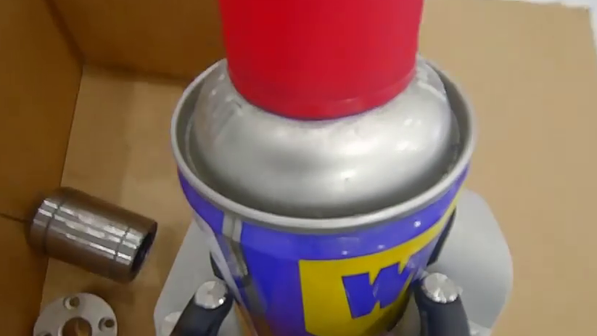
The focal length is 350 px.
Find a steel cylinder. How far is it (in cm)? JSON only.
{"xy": [90, 234], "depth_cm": 23.2}
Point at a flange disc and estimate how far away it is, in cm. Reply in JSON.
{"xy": [74, 330], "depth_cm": 25.8}
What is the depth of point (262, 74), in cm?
6.5
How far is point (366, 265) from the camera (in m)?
0.070
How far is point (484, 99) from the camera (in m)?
0.195
